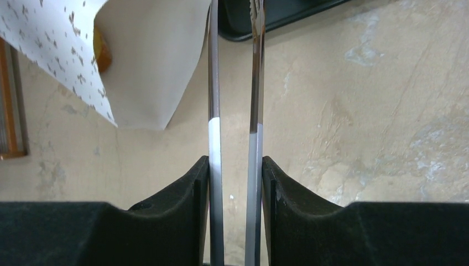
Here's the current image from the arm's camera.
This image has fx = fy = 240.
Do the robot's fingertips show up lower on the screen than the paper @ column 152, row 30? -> yes
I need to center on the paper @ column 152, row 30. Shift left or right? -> left
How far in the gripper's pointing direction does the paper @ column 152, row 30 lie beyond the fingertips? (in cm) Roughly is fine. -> approximately 25 centimeters
